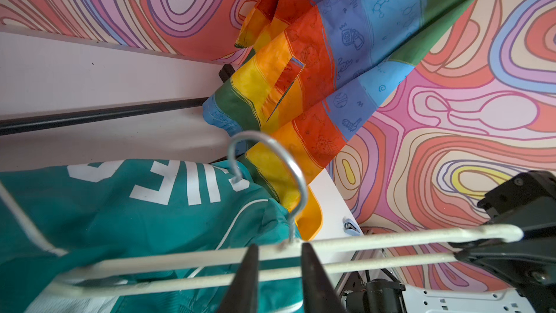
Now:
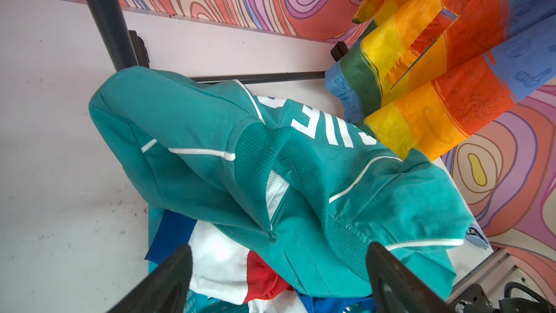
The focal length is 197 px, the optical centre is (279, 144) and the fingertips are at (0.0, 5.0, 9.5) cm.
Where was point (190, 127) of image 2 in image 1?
out of view
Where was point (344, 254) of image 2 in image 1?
out of view
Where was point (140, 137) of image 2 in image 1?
out of view
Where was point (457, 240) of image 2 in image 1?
[296, 305]
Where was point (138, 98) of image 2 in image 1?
out of view
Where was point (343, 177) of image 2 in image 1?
[207, 241]
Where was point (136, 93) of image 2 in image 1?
out of view
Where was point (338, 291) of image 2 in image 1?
out of view
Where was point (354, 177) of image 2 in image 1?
[219, 238]
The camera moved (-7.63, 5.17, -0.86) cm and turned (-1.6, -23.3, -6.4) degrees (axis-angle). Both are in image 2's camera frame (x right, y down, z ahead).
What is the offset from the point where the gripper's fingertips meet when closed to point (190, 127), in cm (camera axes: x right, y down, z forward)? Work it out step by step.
Same point in image 1: out of view, so can't triangulate
Estimated depth ≈ 13.4 cm
Right of the camera ≈ -6.0 cm
Down from the camera ≈ -1.0 cm
From the fingertips = (right, down, depth) - fingertips = (-6.0, -1.0, 13.4) - (0.0, 5.0, 9.5) = (-6.0, -6.0, 3.9) cm
If I closed now, would that point be between the fingertips? no
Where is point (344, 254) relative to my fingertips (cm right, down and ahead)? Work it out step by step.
Same point in image 1: out of view, so can't triangulate
Estimated depth ≈ 18.5 cm
Right of the camera ≈ 6.1 cm
Down from the camera ≈ 9.7 cm
From the fingertips = (right, down, depth) - fingertips = (6.1, 9.7, 18.5) - (0.0, 5.0, 9.5) = (6.1, 4.7, 9.0) cm
If I closed now, would that point be between the fingertips? no
